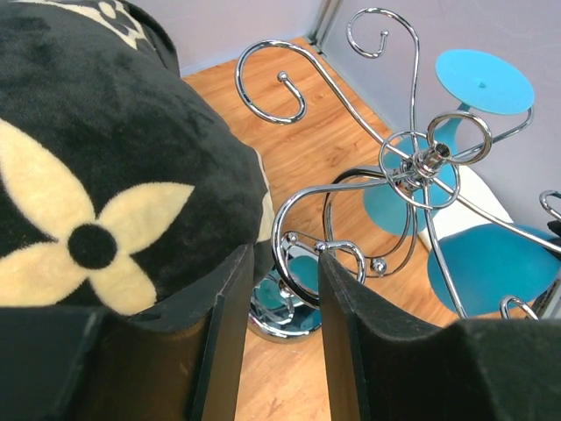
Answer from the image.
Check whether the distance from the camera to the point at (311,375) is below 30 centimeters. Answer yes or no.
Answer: no
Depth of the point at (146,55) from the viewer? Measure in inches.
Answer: 12.9 inches
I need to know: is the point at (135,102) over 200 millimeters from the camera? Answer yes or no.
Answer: yes
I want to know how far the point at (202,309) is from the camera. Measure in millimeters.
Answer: 80 millimeters
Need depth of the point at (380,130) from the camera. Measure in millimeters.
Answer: 698 millimeters
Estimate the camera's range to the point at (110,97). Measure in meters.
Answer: 0.263 meters
